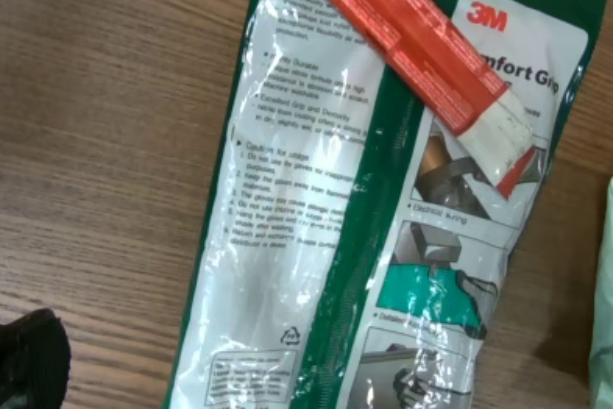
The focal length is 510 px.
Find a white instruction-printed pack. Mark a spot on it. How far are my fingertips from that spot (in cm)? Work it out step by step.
Where the fingertips would meet: at (348, 337), depth ≈ 9.5 cm
White instruction-printed pack: at (364, 228), depth ≈ 20.0 cm
Forward = object depth − fingertip depth = 20.0 − 9.5 = 10.5 cm
Right of the fingertips ≈ 0.5 cm
Down from the fingertips ≈ -0.6 cm
Distance = √(forward² + right² + down²) = √(10.5² + 0.5² + (-0.6)²) = 10.5 cm
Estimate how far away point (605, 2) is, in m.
0.22
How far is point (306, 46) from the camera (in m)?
0.18
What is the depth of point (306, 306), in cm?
20.1
